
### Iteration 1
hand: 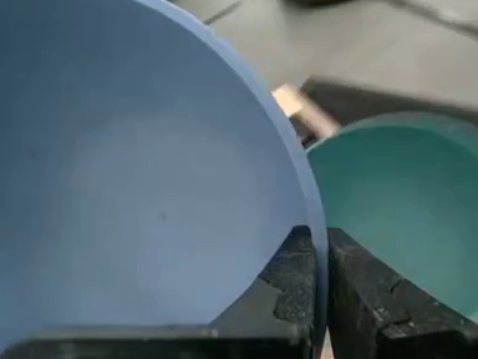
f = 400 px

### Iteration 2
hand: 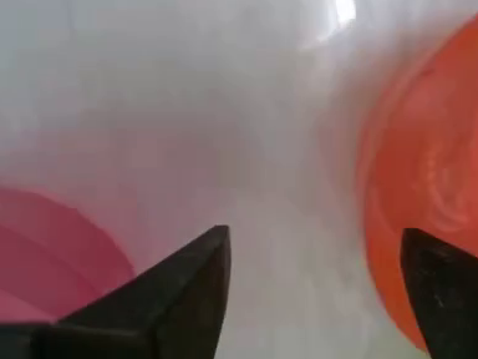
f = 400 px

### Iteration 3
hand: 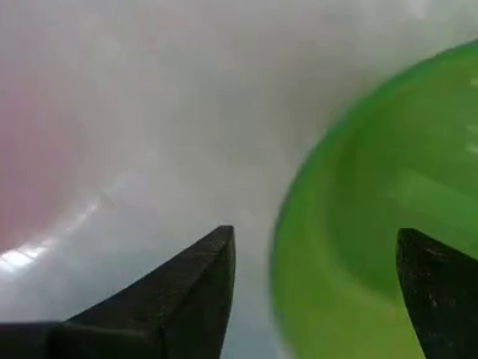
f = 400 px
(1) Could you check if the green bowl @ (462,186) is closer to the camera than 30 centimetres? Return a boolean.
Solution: true
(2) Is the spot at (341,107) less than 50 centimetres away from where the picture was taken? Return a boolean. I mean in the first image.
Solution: false
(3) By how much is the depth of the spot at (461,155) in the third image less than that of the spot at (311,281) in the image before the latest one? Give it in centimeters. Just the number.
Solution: 3.2
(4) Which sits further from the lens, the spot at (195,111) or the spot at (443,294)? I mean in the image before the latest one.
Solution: spot at (195,111)
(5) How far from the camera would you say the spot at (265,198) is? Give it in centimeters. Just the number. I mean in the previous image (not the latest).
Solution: 16.0
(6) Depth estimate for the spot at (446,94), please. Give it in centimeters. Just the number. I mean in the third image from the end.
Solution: 167.1
